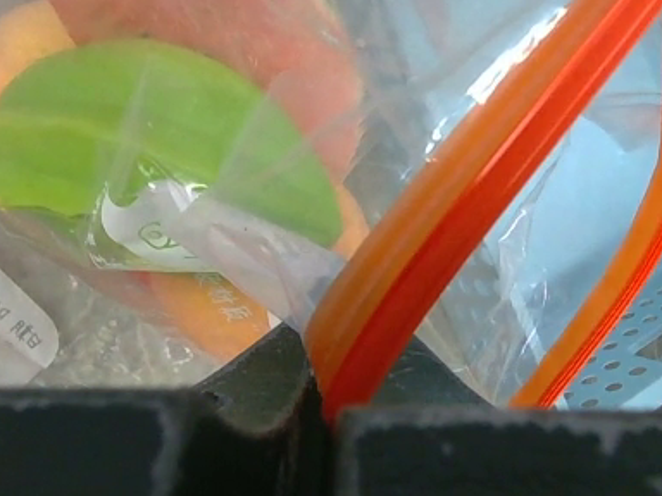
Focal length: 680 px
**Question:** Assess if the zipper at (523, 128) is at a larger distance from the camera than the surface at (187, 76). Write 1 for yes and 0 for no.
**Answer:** 0

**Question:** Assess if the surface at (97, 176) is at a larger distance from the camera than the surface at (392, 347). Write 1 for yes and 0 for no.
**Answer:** 1

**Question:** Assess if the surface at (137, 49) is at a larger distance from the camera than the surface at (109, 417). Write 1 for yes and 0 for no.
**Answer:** 1

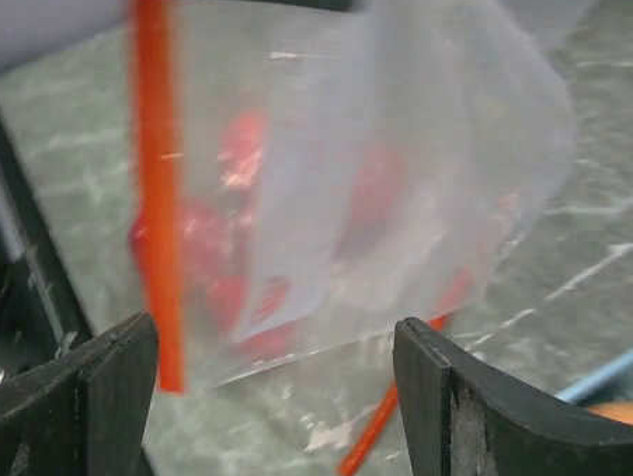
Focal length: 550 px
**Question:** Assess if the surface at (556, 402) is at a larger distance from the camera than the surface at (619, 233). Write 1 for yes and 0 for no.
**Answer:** 0

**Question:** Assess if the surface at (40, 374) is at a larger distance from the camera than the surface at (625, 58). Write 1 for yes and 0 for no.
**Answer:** 0

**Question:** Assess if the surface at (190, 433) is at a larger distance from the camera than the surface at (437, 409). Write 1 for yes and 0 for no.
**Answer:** 1

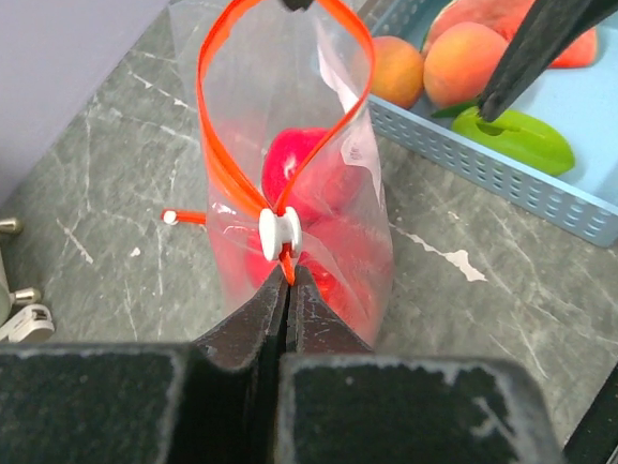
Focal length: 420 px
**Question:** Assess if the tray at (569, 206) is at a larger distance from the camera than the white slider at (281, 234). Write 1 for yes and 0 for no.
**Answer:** 1

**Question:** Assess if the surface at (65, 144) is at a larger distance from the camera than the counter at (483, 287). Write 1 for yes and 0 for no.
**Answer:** 1

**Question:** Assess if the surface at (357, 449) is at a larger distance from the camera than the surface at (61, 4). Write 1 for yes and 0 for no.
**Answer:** 0

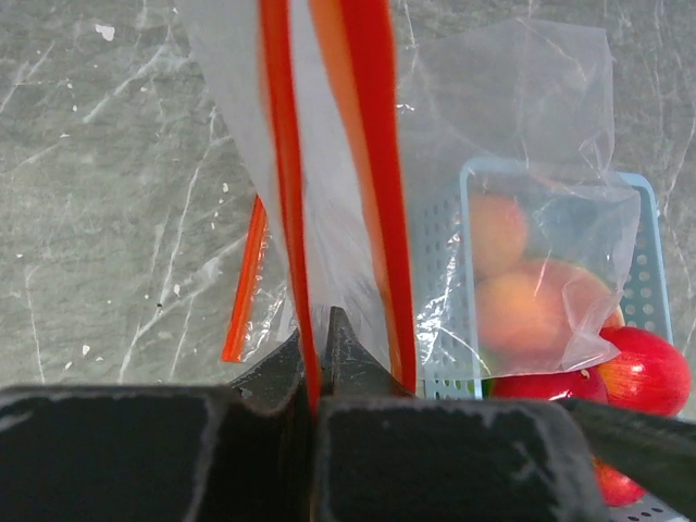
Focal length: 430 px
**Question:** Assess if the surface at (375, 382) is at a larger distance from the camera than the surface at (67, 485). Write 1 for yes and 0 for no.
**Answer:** 1

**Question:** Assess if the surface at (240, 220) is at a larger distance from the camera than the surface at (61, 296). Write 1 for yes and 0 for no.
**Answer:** 1

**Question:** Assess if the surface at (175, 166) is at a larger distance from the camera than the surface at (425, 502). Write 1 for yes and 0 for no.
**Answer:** 1

